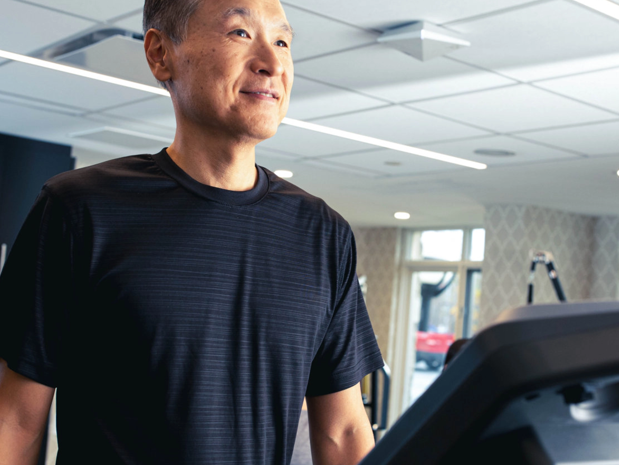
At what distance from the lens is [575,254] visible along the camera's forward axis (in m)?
7.67

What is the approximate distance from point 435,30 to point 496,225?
15.1 feet

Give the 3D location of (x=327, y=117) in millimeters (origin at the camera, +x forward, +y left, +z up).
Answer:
(4332, -88, 571)

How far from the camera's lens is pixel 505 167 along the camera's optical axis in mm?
5468

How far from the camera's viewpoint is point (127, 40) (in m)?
3.20

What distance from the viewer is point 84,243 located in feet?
2.94

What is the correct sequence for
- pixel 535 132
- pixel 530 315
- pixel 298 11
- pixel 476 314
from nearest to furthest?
pixel 530 315, pixel 298 11, pixel 535 132, pixel 476 314

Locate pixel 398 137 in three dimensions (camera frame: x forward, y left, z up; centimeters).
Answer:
(473, -48, 51)

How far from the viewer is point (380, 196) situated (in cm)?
722

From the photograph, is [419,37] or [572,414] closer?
[572,414]

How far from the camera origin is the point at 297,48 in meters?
3.18

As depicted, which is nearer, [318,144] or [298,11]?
[298,11]

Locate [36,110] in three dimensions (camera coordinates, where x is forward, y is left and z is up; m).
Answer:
(4.59, 1.43, 0.64)

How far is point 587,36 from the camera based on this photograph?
2.84m

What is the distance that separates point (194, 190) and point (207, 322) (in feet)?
0.51

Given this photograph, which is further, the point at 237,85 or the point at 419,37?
the point at 419,37

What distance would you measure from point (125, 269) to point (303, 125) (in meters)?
3.71

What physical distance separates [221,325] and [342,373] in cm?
19

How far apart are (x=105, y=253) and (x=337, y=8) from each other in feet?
6.51

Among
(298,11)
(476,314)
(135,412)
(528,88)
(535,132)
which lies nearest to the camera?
(135,412)

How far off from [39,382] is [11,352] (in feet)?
0.13

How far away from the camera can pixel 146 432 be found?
33.9 inches

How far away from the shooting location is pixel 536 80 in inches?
134
